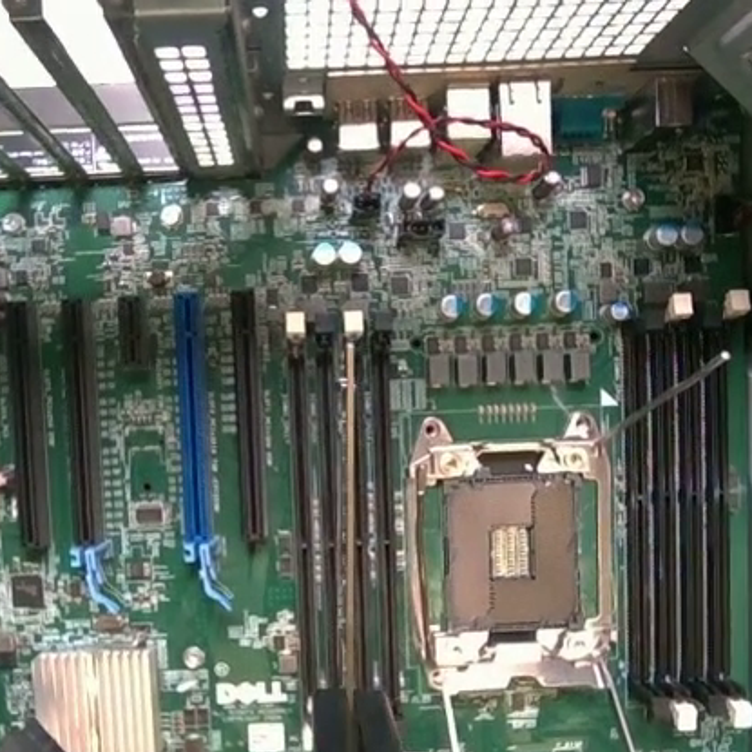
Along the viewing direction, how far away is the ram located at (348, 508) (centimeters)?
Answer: 25.9 cm.
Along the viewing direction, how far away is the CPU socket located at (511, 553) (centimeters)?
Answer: 27.0 cm.
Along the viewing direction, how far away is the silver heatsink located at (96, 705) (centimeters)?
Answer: 26.6 cm.
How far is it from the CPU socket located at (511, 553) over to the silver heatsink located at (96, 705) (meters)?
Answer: 0.166 m.
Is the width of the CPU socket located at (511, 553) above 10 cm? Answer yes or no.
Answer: No.
